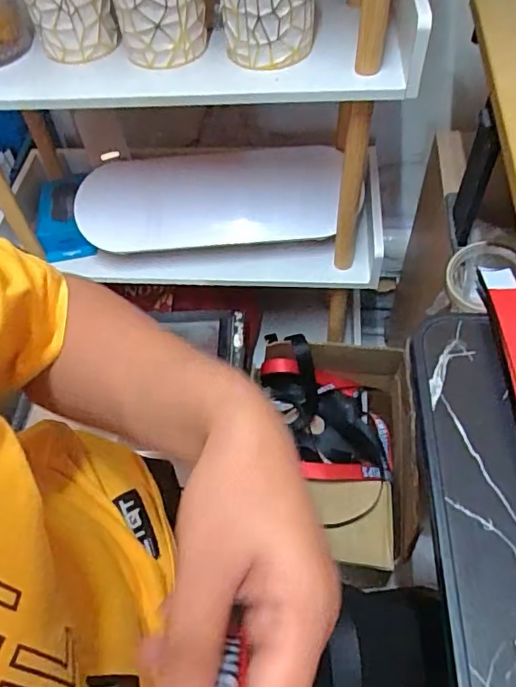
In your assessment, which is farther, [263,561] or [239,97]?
[239,97]

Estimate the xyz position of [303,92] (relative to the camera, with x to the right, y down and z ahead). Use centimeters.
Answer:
(4.8, -26.8, 56.2)

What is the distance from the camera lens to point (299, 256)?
83.4cm

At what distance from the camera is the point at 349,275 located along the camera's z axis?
813mm

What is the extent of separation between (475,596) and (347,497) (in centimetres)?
53.6

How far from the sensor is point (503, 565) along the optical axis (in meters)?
0.333

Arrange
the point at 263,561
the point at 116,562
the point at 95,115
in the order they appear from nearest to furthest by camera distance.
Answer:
the point at 263,561
the point at 116,562
the point at 95,115

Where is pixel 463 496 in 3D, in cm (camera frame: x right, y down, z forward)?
(12.8, 9.5, 35.4)

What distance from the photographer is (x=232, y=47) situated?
0.599 m

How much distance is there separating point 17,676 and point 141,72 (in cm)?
61.9

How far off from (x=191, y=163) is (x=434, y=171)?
0.406 meters

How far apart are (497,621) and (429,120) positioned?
841mm

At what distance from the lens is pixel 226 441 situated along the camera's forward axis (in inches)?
9.65

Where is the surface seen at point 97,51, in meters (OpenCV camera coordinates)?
(-0.201, -0.367, 0.649)

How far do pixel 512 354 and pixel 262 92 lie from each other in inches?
14.65

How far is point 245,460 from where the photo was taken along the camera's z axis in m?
0.236

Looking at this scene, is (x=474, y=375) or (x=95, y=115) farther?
(x=95, y=115)

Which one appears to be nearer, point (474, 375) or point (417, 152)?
point (474, 375)

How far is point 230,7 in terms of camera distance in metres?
0.569

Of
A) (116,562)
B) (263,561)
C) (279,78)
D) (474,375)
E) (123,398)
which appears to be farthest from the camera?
(279,78)

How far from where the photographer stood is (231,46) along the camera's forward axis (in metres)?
0.603

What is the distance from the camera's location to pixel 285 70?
58.8cm

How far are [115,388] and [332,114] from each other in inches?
27.70
